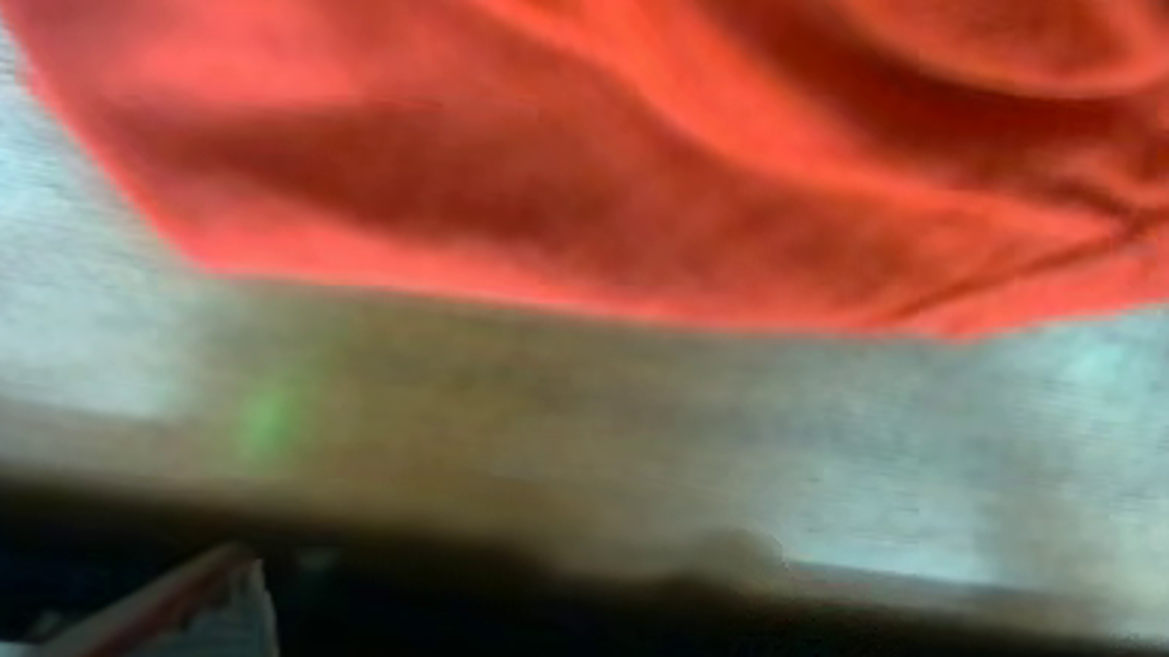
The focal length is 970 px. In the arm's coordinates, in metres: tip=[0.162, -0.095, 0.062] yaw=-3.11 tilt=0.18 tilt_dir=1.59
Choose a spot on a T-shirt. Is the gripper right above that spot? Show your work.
T-shirt: at (724, 22)
Where the gripper would land: (729, 200)
Offset right in the image: about -0.001 m
Offset up in the image: about 0.029 m
Image right, in the arm's axes = (cos(yaw), sin(yaw)) = (cos(-3.11), sin(-3.11)) = (-1.000, -0.032)
Image up, in the arm's axes = (-sin(yaw), cos(yaw)) = (0.032, -1.000)
Move = offset right * image right + offset up * image up = -0.001 * (-1.000, -0.032) + 0.029 * (0.032, -1.000) = (0.002, -0.029) m
Goal = tip + move = (0.162, -0.095) + (0.002, -0.029) = (0.164, -0.124) m
Length of the move = sqrt(0.002^2 + (-0.029)^2) = 0.029 m
Lined up (within 0.02 m)? 0.029 >= 0.02, so no
